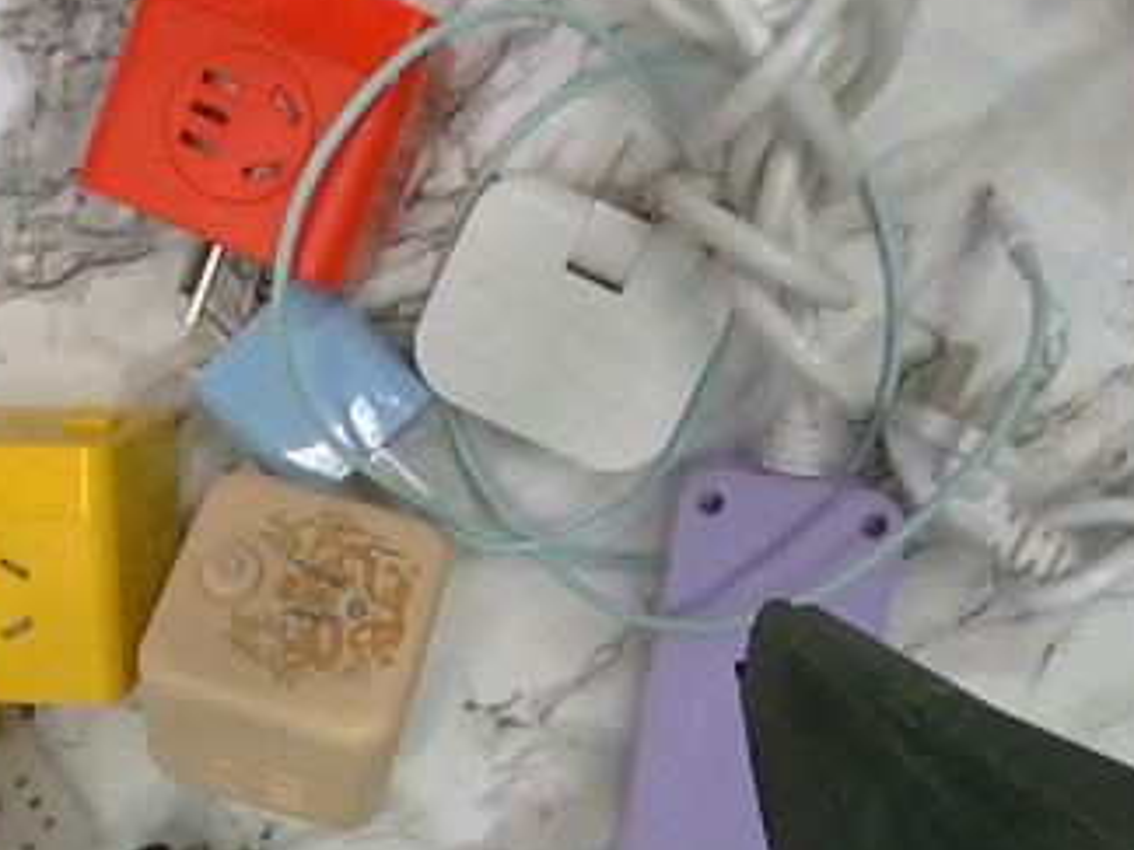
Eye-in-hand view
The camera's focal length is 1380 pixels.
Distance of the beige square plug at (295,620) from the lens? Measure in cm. 28.8
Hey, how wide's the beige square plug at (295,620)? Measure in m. 0.056
